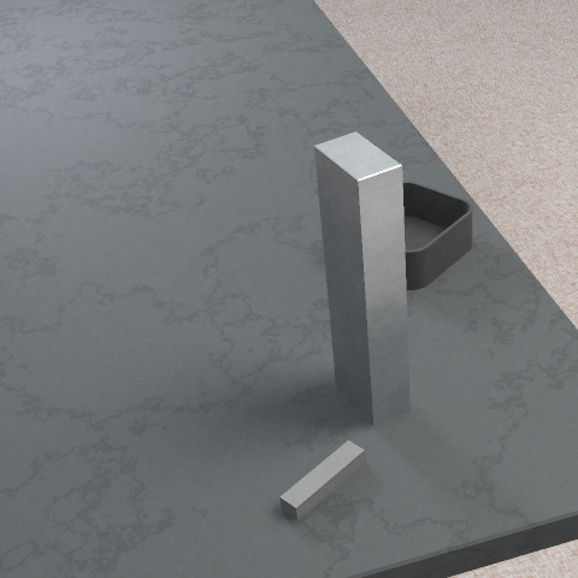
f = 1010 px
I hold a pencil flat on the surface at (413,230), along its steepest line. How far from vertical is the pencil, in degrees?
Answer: 90
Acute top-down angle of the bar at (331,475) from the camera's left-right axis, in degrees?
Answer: 45
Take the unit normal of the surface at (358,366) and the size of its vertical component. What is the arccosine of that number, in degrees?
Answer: 90
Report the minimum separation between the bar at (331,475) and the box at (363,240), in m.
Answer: 0.031
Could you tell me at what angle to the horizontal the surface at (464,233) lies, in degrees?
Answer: 90
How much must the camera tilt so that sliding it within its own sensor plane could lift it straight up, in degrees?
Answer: 36
